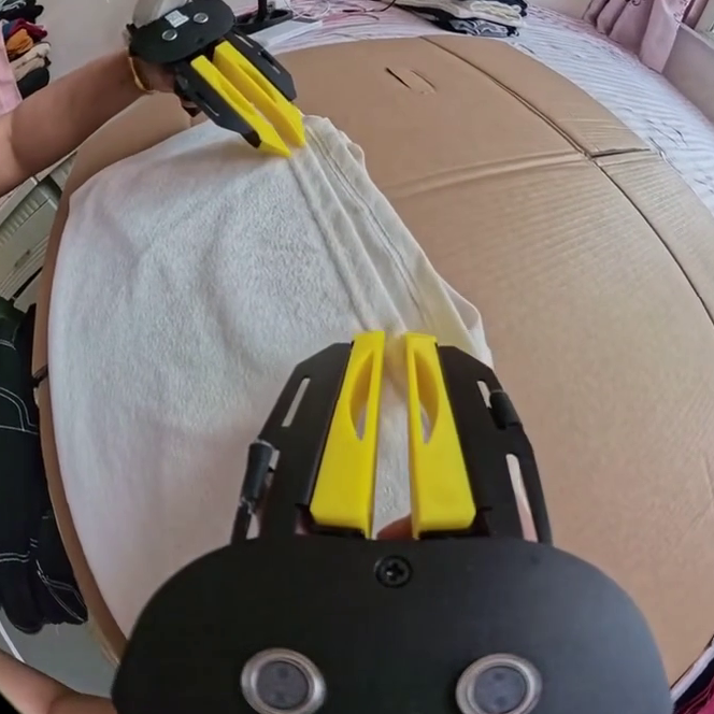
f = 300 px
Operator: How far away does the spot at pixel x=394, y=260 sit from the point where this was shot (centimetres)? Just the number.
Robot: 30.1
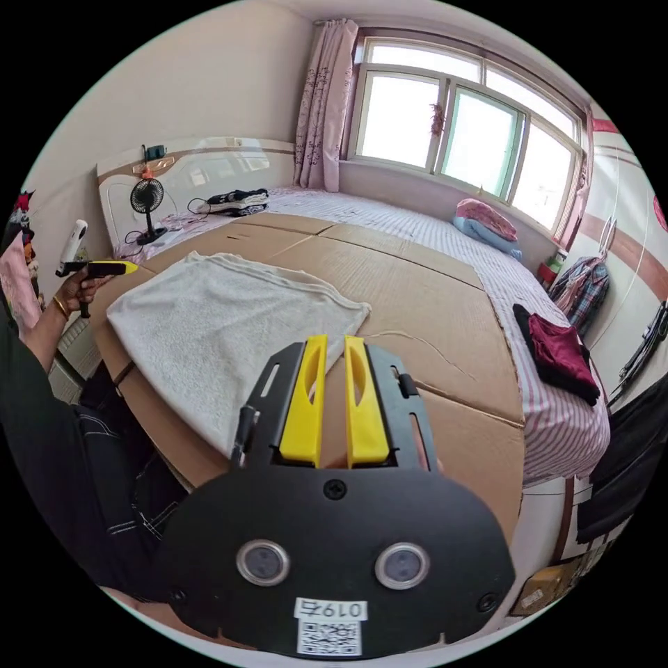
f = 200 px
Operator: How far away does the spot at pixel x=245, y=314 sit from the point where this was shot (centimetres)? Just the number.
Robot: 43.5
